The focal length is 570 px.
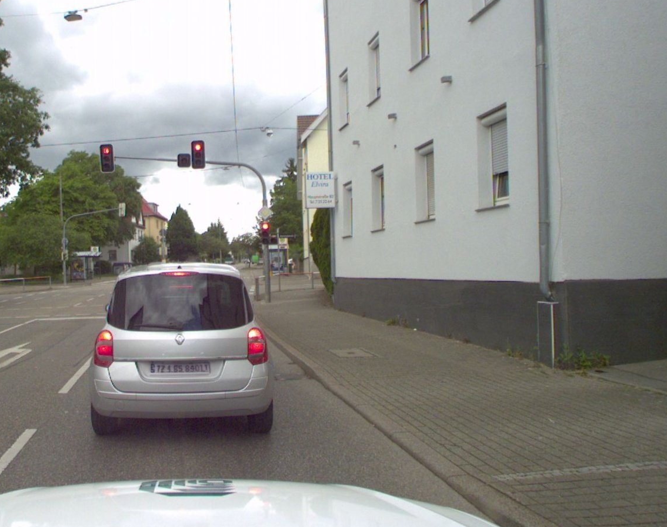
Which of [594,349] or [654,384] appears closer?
[654,384]

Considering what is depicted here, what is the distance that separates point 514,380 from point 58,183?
5854cm

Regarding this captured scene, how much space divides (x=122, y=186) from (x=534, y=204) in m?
62.0

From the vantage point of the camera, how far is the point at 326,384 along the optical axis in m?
7.33

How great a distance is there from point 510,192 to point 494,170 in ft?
2.87

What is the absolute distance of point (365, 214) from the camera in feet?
47.8

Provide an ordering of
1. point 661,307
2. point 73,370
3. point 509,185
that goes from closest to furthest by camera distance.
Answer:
point 73,370 → point 661,307 → point 509,185

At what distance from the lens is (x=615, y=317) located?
815cm

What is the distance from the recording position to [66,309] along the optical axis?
18.9 m

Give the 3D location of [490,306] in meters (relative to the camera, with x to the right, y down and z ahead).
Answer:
(2.16, 0.63, 9.53)

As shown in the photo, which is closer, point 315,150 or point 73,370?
point 73,370

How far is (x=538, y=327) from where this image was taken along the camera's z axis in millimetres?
8299

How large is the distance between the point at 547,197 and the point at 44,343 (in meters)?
8.86

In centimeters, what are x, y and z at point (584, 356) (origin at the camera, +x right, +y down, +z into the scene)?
(285, 111, 802)

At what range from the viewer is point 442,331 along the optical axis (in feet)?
35.9

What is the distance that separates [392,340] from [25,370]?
20.0 feet

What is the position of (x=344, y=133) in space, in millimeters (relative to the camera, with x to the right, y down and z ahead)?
(108, -3443, 15972)

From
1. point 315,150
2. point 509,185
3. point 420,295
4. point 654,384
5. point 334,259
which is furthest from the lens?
point 315,150

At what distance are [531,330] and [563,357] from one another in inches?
28.0

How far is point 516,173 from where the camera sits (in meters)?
8.82

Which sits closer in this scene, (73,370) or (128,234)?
(73,370)

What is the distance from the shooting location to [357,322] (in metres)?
13.5

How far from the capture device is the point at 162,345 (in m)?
4.64
